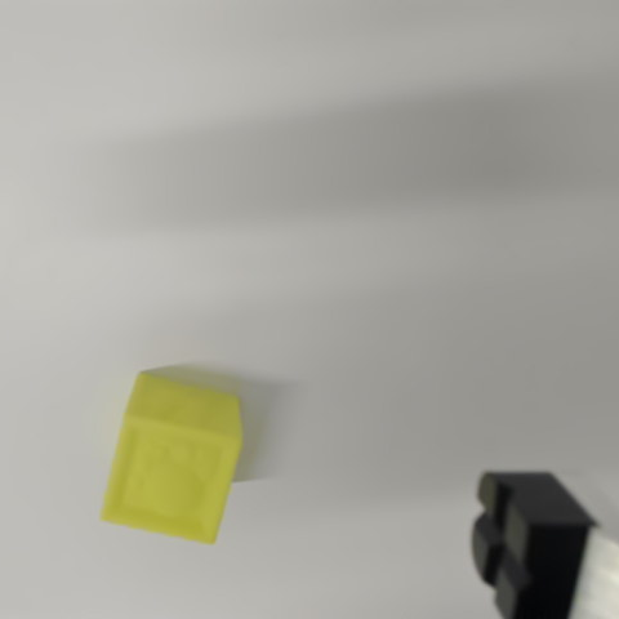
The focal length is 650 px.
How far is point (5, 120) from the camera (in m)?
0.305
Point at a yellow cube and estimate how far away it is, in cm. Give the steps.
Position in the image: (179, 444)
Opposite edges: (157, 532), (194, 387)
Span in pixels = √((194 - 157)² + (532 - 387)²) = 150 px
Actual span ≈ 7.1 cm
Distance from the camera = focal length × actual span / span in pixels = 650 × 7.1 / 150 = 30.8 cm
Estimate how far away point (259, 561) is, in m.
0.363
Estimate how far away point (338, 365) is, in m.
0.336
